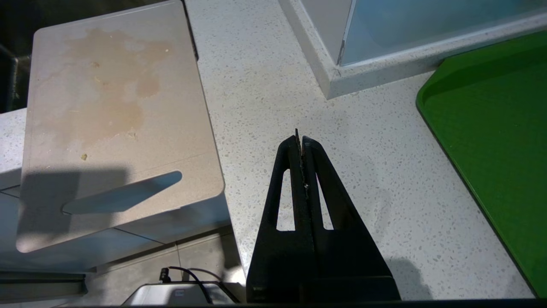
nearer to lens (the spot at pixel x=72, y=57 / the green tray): The green tray
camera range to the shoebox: Not in frame
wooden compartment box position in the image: Not in view
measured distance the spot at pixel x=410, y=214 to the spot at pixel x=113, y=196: 14.1in
